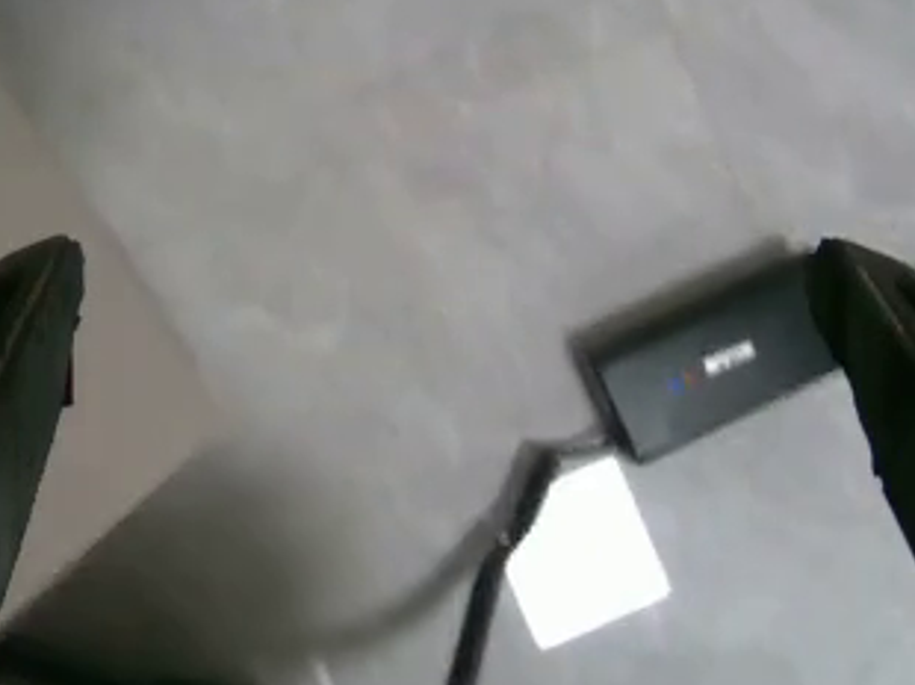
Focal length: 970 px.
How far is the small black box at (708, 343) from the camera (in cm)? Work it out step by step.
Actual size ~ 9.7 cm
Edge pixels: (689, 300), (739, 413)
Size in the image = sqrt((739 - 689)**2 + (413 - 300)**2) = 124 px
Distance from the camera = focal length * actual size / size in the image = 970 * 9.7 / 124 = 75.9 cm
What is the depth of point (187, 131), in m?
0.779
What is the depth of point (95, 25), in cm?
78.1
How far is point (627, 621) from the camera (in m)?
0.792
